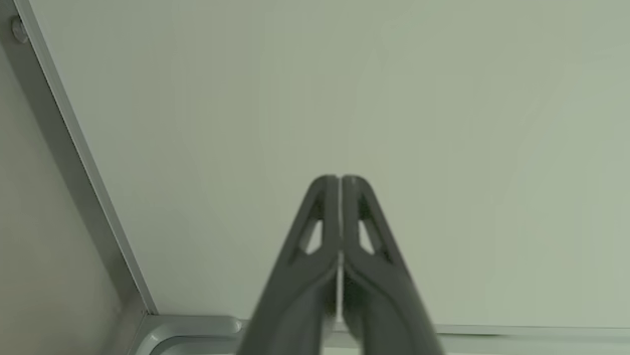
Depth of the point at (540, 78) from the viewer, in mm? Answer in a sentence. From where the picture was taken, the point at (540, 78) is about 563 millimeters away.
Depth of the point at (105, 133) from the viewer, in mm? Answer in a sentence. From where the picture was taken, the point at (105, 133) is about 693 millimeters away.
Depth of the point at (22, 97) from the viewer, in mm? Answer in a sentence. From where the picture was taken, the point at (22, 97) is about 691 millimeters away.
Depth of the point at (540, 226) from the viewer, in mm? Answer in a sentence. From where the picture was taken, the point at (540, 226) is about 694 millimeters away.
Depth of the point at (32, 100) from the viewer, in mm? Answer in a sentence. From where the picture was taken, the point at (32, 100) is about 711 millimeters away.
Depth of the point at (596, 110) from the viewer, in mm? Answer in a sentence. From where the picture was taken, the point at (596, 110) is about 573 millimeters away.
